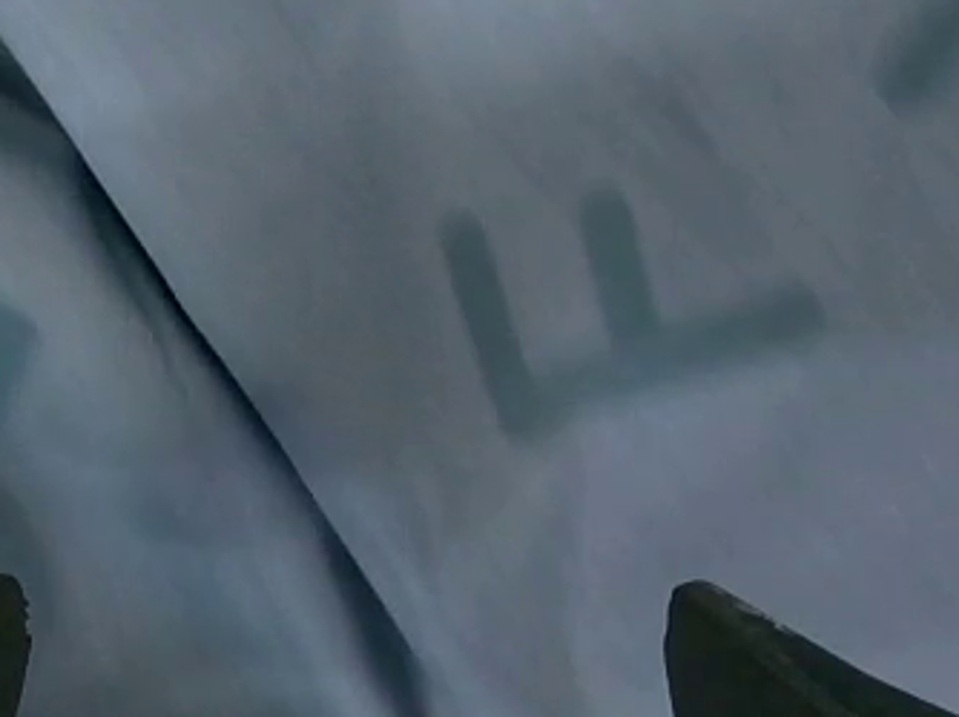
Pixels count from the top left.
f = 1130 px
> How far ahead of the fingertips is the blue cloth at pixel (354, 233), measured along the gripper's pointing direction in cm?
7.3
